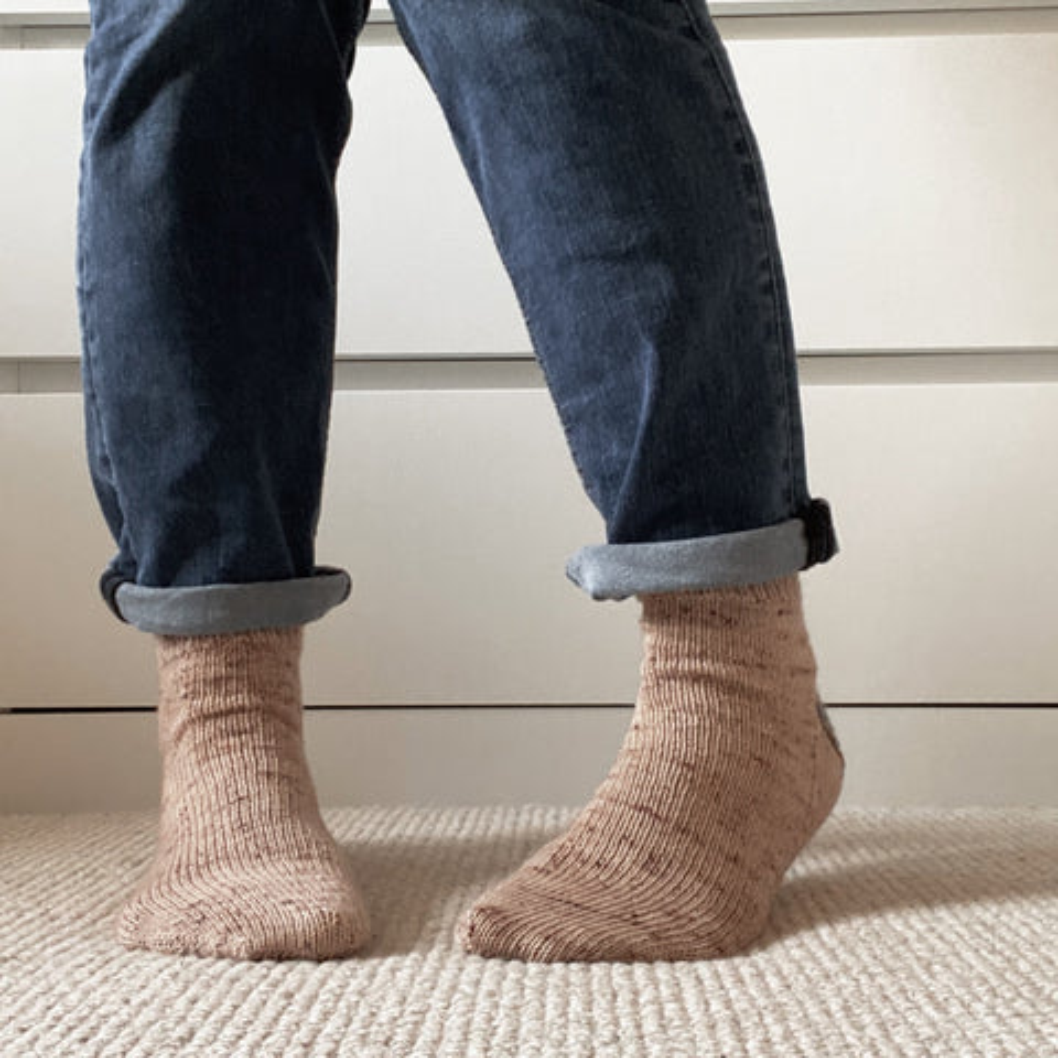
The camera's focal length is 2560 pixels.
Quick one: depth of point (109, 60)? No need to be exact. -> 140 cm.
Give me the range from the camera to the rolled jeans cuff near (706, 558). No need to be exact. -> 132 cm.
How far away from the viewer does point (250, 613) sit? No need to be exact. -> 141 cm.
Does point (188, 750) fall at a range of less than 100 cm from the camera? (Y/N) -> N.
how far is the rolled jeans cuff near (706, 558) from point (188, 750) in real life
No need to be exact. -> 32 cm.
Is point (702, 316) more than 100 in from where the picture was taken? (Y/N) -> N.
